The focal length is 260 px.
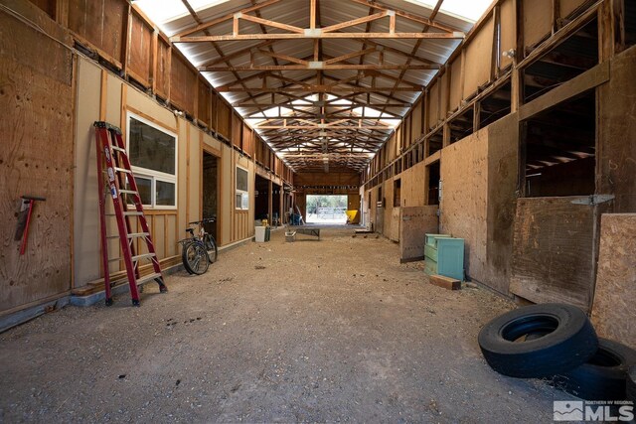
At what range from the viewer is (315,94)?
9000mm

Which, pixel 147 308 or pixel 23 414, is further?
pixel 147 308

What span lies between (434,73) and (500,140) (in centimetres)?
361

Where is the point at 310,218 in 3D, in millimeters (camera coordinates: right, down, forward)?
(-913, 852, 31719)

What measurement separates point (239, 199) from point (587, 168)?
1008 cm

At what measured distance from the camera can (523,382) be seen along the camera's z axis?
179 centimetres

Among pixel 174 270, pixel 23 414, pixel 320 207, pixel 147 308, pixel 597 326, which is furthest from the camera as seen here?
pixel 320 207

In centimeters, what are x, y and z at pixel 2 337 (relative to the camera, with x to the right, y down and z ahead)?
(-281, 112, 231)

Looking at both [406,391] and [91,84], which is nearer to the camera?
[406,391]

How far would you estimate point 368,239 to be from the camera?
10.3 m

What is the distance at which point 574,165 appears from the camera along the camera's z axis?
7.47 metres

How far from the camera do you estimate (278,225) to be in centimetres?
1664

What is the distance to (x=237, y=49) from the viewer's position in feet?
19.7

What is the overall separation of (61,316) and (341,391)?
10.2 feet

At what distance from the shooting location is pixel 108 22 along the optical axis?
11.9 ft

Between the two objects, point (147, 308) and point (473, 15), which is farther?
point (473, 15)

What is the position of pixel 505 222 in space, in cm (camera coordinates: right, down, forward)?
(253, 15, 350)

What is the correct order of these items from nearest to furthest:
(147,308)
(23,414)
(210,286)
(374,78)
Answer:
(23,414) < (147,308) < (210,286) < (374,78)

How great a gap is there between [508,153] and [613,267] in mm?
1926

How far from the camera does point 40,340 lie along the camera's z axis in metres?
2.29

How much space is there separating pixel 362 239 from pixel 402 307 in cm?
721

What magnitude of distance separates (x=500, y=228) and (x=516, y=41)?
2.52m

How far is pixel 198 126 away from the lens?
593cm
